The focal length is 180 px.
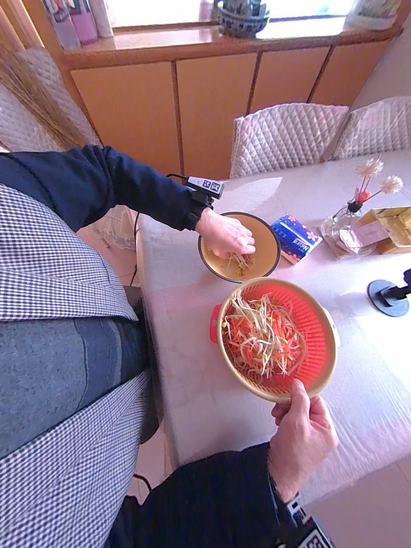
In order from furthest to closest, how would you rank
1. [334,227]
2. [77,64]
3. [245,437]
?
[77,64] → [334,227] → [245,437]

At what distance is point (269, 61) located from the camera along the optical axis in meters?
0.963

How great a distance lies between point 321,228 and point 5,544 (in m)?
0.717

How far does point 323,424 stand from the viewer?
253 mm

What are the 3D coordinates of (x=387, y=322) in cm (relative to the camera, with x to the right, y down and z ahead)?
(44.0, 11.6, 42.6)

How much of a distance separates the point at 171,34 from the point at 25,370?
59.56 inches

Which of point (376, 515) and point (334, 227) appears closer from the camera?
point (334, 227)

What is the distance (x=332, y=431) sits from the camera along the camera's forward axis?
0.820 ft

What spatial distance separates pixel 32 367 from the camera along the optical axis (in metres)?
0.163

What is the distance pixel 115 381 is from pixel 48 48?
1.219 metres

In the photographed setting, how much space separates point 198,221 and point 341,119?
70.4 centimetres

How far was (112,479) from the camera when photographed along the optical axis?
0.217m

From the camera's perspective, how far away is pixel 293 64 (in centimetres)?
98.1

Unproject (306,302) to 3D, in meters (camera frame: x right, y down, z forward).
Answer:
(0.207, 0.057, 0.361)

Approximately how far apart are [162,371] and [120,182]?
37.4 cm

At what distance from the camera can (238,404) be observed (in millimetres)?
345

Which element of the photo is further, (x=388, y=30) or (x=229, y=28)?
(x=388, y=30)

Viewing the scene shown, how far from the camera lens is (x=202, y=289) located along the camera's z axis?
0.439 metres

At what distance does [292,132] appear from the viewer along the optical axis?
0.637 m

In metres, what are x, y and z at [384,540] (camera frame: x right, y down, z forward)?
(0.836, 1.245, 0.827)

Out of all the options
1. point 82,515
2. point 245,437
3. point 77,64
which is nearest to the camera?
point 82,515

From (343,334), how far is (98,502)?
1.646 ft

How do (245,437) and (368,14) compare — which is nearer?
(245,437)
